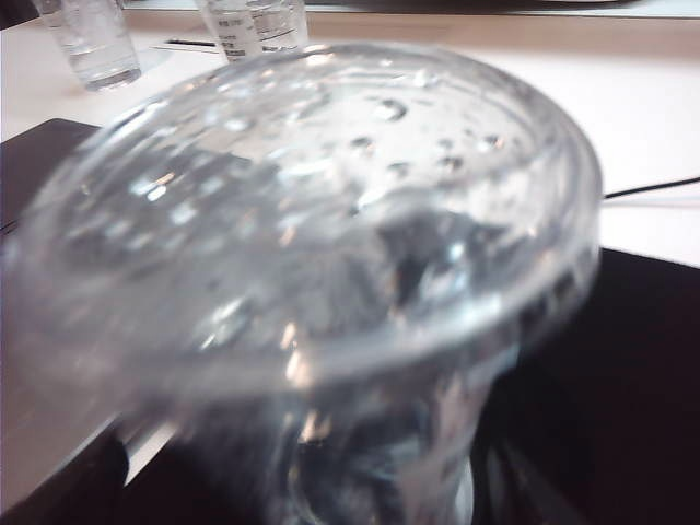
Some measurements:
Between the spot at [65, 163] and the spot at [7, 101], how much farther out is the latter in metres? Answer in a sentence.
The spot at [7, 101] sits deeper in the scene than the spot at [65, 163], by 0.219 meters.

Between the spot at [103, 415] and the spot at [561, 16], how much farther out is the latter in metres? Answer in a sentence.
The spot at [561, 16] sits deeper in the scene than the spot at [103, 415], by 0.305 meters.

In this picture, how far from the camera is the spot at [573, 338] in metres? Answer in a sentence.
Relative to the camera, the spot at [573, 338] sits at a depth of 0.194 meters.

